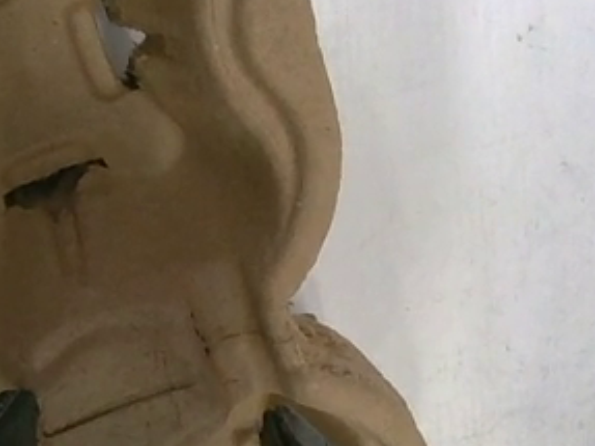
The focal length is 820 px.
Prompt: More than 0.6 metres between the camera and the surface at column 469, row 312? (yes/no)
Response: no

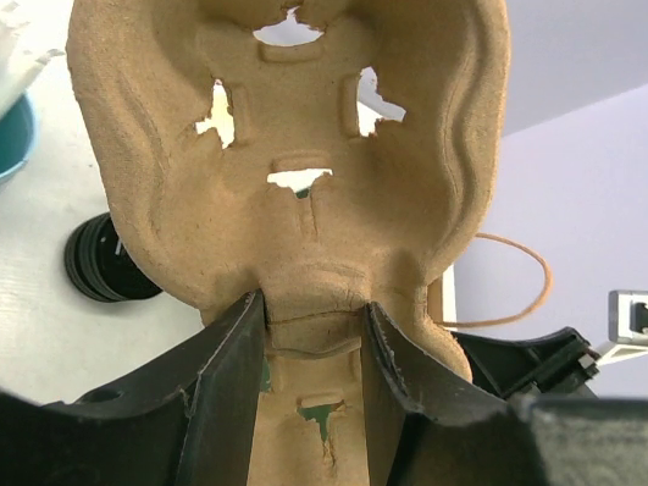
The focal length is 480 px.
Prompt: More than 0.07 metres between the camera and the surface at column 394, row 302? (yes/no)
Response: yes

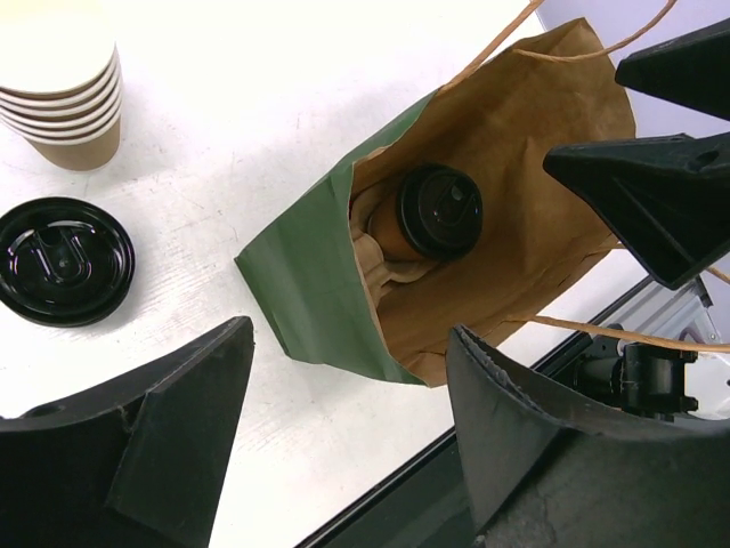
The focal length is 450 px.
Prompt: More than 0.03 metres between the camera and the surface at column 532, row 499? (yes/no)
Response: yes

